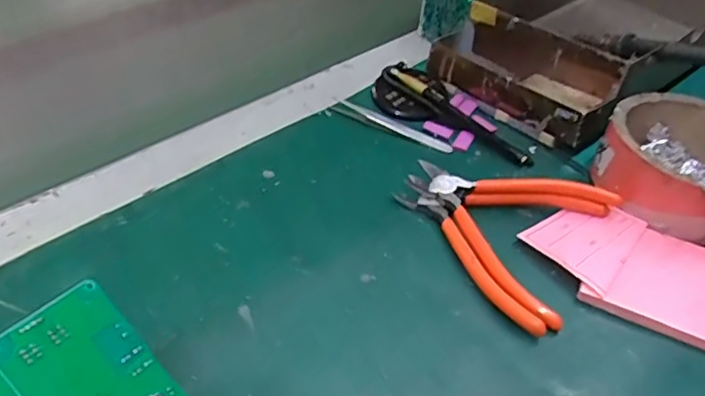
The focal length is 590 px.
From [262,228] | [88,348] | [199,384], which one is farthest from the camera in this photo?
[262,228]

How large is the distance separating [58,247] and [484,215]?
291mm

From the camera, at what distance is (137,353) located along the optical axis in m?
0.264

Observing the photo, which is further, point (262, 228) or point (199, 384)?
point (262, 228)

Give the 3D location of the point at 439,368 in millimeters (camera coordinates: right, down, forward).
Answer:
(50, 99, 343)

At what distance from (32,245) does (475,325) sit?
290 millimetres

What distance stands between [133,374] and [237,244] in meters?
0.145

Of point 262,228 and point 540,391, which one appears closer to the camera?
point 540,391

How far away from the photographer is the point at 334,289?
0.377 m

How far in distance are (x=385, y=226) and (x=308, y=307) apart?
0.088 m

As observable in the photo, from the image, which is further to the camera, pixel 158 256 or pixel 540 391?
pixel 158 256

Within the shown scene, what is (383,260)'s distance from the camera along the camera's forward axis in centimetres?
39.7

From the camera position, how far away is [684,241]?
41.9 centimetres

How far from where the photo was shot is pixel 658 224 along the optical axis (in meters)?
0.424

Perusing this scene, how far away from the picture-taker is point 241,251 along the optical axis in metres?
0.393

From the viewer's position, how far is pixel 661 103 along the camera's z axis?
1.582 ft

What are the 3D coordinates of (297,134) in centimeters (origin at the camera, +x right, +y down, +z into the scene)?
(-4.5, -5.2, 48.5)

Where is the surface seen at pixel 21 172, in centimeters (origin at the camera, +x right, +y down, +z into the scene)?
(-32.7, -2.5, 58.6)

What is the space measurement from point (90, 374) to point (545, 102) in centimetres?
38.2

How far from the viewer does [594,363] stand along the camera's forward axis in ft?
1.142

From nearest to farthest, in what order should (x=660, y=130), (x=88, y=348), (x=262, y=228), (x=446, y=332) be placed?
(x=88, y=348) < (x=446, y=332) < (x=262, y=228) < (x=660, y=130)

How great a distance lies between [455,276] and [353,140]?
0.504ft

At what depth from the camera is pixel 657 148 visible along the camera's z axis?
0.496 metres
